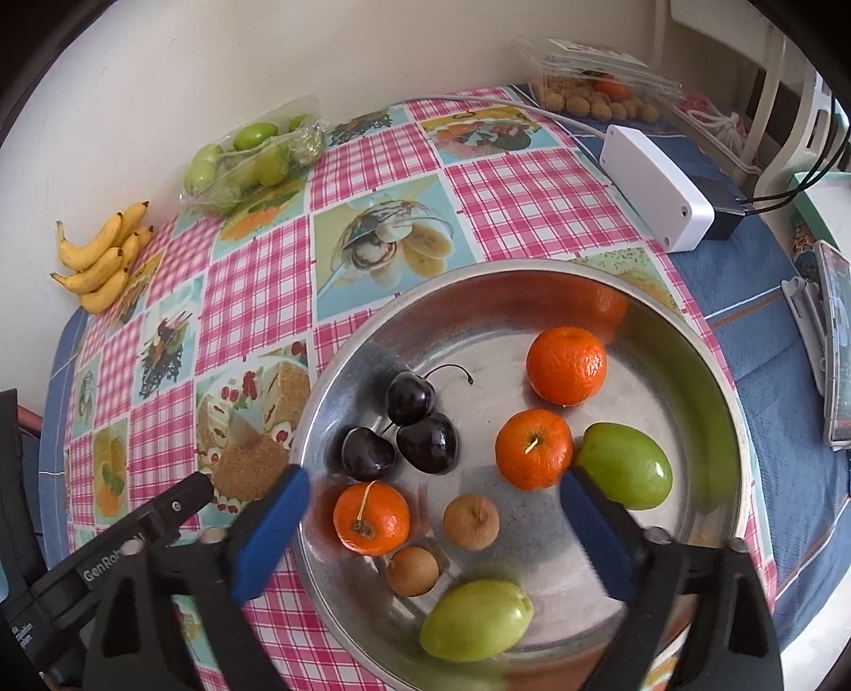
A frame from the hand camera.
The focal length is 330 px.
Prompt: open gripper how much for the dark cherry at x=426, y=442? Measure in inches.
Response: 1.1 inches

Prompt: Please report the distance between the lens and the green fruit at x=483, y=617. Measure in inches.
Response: 4.2 inches

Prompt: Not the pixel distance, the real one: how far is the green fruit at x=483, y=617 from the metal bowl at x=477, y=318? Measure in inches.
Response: 5.9 inches

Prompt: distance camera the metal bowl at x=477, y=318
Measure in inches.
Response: 7.1 inches

